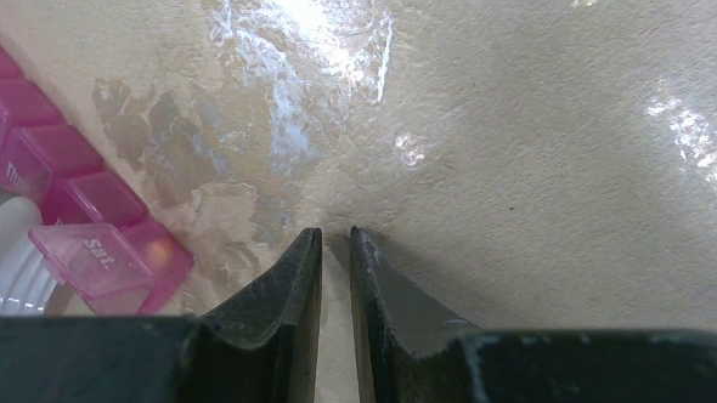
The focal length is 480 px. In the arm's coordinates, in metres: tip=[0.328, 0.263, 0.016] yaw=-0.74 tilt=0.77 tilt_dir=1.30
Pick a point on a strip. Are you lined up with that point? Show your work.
Strip: pixel (13, 142)
Where the gripper would land if lowered vertically: (341, 233)
Error right in the picture ~ -0.128 m
Error up in the picture ~ 0.026 m
Picture right, in the arm's axes = (cos(yaw), sin(yaw)) = (cos(-0.74), sin(-0.74)) = (0.738, -0.674)
Picture up, in the arm's axes = (-sin(yaw), cos(yaw)) = (0.674, 0.738)
Move = error right * picture right + error up * picture up = -0.128 * (0.738, -0.674) + 0.026 * (0.674, 0.738) = (-0.077, 0.105) m
Target = tip + move = (0.328, 0.263) + (-0.077, 0.105) = (0.251, 0.368) m
Distance to move = sqrt((-0.077)**2 + 0.105**2) = 0.130 m
Lined up (within 0.02 m)? 0.130 >= 0.02, so no
